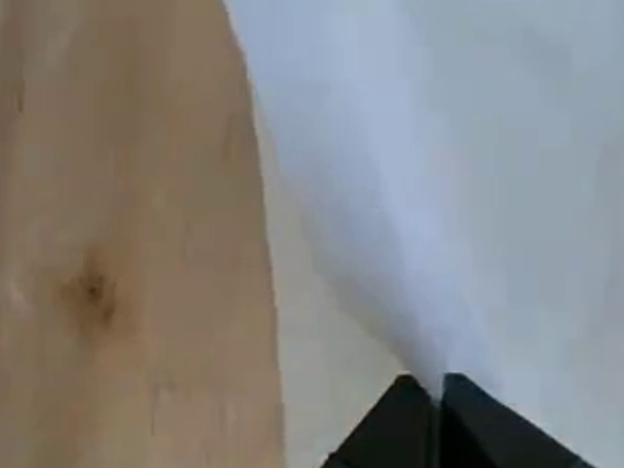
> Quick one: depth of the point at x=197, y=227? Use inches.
6.3 in
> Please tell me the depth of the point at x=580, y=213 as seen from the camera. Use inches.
6.0 in
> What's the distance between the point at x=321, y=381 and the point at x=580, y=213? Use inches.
3.0 in
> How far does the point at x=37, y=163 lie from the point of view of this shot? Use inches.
6.2 in
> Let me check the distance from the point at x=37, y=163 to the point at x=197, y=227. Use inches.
1.5 in
